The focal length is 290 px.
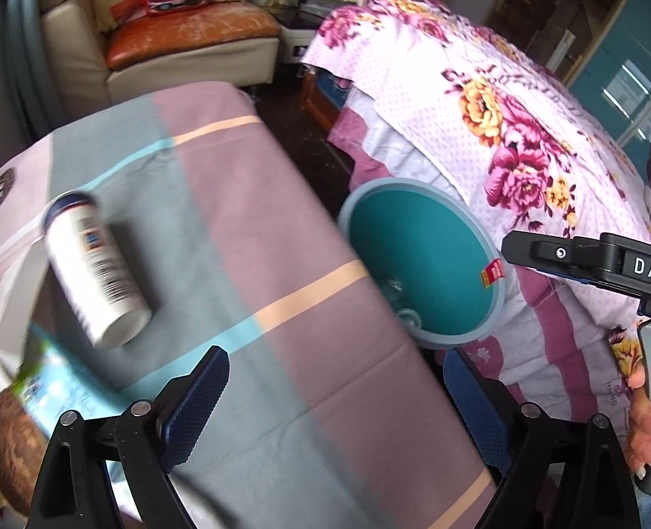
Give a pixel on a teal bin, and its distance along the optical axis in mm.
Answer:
(440, 339), 268 mm

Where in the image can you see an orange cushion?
[189,37]

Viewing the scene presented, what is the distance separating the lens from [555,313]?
0.341m

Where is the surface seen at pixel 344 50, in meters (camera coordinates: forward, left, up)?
(0.522, -0.039, 0.493)

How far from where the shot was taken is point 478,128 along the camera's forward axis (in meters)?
0.366

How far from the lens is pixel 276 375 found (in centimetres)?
17.3

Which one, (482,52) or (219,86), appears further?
(482,52)

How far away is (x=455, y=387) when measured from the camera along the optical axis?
0.095 metres

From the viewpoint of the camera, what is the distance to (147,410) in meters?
0.066

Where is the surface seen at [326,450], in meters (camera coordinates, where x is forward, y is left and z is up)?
(0.156, 0.000, -0.119)

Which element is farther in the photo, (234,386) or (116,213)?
(116,213)

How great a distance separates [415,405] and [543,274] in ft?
0.972

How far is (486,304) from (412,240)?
0.175m

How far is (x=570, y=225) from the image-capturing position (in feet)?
0.948

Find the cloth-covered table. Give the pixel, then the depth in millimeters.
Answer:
(268, 204), 234 millimeters

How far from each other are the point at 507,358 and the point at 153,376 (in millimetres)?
554

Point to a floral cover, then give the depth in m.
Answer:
(505, 125), 0.326 m

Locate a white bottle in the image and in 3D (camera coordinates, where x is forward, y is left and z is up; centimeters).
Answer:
(96,274), at (13.4, 14.2, -0.5)

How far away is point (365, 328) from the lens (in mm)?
202

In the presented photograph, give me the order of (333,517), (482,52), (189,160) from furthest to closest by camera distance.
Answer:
(482,52), (189,160), (333,517)

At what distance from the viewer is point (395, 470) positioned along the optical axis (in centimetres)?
15.6

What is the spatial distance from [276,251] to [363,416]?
135mm
